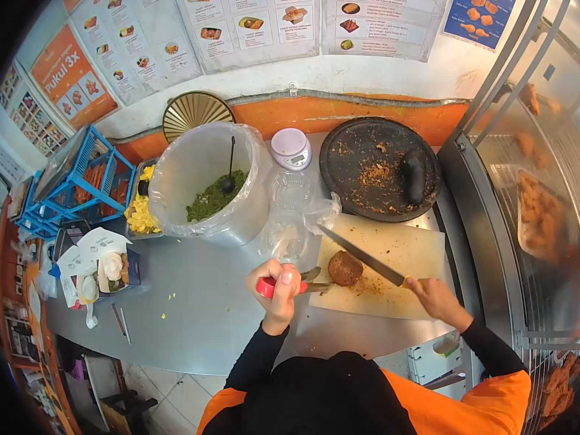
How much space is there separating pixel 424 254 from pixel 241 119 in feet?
2.158

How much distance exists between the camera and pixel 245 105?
60.7 cm

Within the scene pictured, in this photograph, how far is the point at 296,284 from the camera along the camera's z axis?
29.6 centimetres

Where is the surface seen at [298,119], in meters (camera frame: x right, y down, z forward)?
(0.021, -0.312, 0.674)

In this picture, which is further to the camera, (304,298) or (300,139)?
(300,139)

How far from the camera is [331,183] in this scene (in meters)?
0.570

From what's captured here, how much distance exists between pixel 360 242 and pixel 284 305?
353 millimetres

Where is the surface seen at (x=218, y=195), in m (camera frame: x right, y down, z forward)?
(-0.212, -0.063, 0.645)

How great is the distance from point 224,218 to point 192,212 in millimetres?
234

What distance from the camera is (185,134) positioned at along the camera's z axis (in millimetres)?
471

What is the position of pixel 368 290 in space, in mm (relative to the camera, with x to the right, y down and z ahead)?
(187, 177, 504)

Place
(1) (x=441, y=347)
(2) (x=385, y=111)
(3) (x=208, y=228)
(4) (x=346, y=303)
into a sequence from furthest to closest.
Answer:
(1) (x=441, y=347) > (2) (x=385, y=111) > (4) (x=346, y=303) > (3) (x=208, y=228)

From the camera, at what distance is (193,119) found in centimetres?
56.6

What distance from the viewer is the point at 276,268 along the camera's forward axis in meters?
0.270

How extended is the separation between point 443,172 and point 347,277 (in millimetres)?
439

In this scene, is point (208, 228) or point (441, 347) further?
point (441, 347)

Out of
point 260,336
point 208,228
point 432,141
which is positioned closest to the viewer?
point 260,336

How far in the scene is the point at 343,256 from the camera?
1.708ft

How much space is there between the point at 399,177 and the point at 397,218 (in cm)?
14.9

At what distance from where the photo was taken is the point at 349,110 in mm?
630

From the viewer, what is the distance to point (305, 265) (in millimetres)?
542

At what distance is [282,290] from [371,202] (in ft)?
1.298
